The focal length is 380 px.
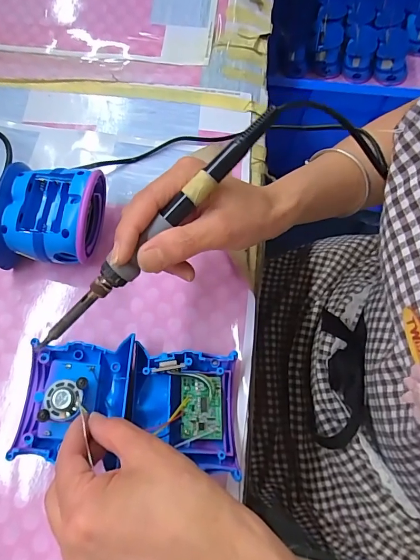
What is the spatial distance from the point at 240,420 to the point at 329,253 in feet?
0.948

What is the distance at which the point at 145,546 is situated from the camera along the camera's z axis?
0.195 meters

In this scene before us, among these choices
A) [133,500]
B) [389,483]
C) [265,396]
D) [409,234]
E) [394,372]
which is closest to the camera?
[133,500]

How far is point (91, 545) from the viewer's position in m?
0.193

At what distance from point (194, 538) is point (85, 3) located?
1.693ft

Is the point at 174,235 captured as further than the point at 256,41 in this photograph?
No

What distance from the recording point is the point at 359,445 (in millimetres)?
404

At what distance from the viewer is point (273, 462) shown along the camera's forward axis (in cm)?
48.6

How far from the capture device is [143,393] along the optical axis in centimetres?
30.0

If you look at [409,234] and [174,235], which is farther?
[409,234]

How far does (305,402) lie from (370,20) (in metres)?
0.842

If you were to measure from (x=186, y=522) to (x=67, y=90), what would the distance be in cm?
40.6

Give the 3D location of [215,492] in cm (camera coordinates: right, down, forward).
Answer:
(0.2, 11.1, 21.5)

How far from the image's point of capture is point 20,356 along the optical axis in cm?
31.9

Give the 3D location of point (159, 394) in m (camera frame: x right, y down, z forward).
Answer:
(-0.041, 0.088, 0.305)

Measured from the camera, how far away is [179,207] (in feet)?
0.762

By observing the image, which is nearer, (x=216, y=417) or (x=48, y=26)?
(x=216, y=417)

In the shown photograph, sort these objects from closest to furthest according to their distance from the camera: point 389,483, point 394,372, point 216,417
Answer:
1. point 216,417
2. point 394,372
3. point 389,483

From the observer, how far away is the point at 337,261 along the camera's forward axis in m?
0.516

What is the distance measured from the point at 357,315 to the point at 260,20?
1.192ft

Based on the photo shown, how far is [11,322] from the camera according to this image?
0.326 meters

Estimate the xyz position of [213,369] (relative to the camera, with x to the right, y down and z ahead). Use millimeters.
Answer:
(1, 66, 298)

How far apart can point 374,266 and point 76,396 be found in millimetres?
365
